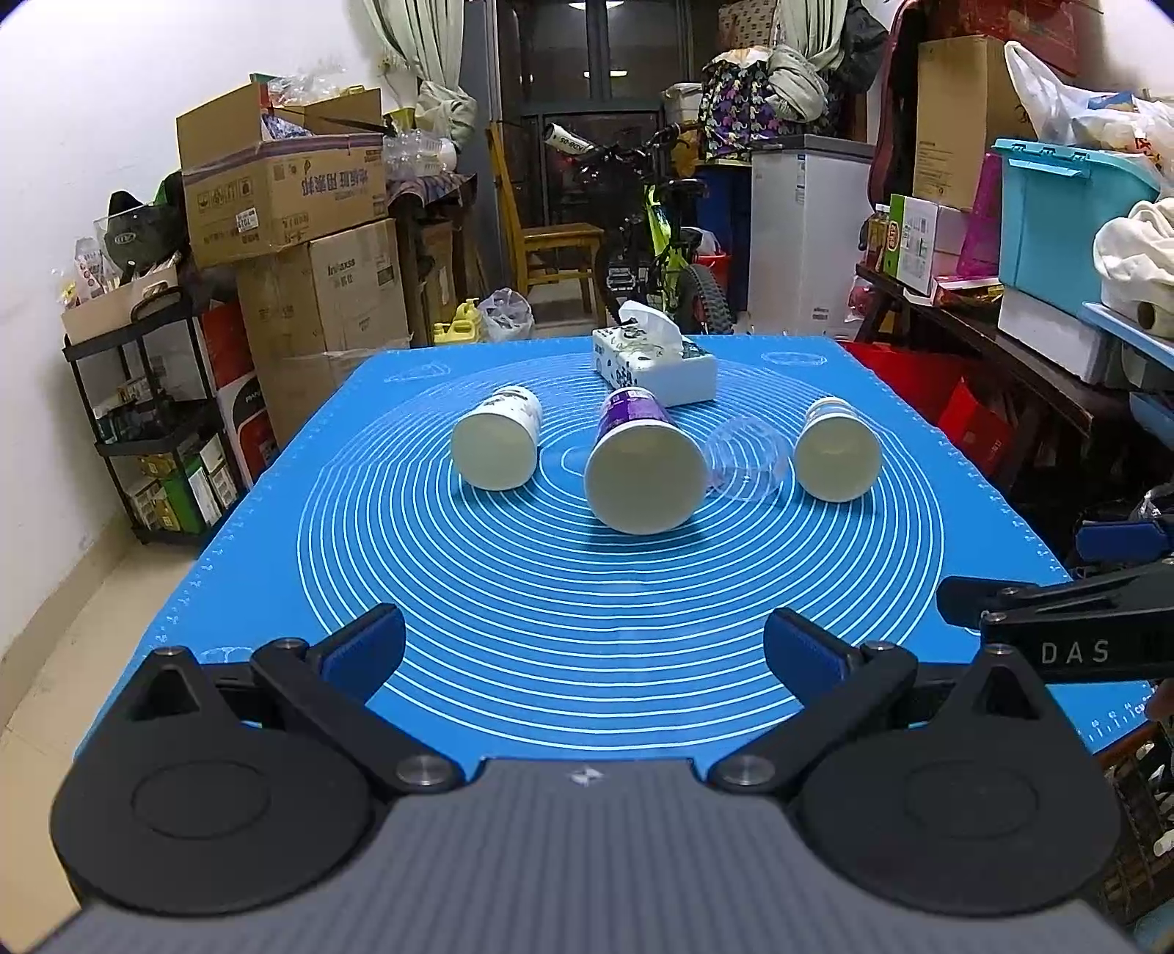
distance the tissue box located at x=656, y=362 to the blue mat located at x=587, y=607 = 27.9 centimeters
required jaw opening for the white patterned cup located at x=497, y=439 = 6.8 centimeters
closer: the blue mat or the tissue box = The blue mat
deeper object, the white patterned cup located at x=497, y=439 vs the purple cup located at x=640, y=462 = The white patterned cup
